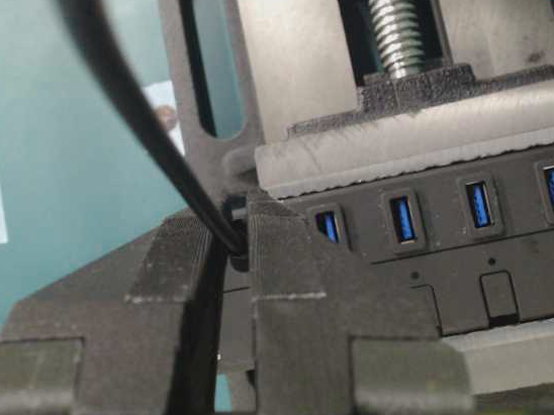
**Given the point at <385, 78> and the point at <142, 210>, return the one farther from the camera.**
The point at <142, 210>

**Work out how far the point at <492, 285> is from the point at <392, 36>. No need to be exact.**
8 centimeters

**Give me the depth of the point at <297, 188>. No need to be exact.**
19 centimeters

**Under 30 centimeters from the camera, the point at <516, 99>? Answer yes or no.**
Yes

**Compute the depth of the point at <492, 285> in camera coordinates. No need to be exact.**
18 centimeters

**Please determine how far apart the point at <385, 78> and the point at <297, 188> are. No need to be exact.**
5 centimeters

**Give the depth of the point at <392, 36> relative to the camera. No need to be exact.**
20 centimeters

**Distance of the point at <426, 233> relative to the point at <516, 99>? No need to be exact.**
4 centimeters

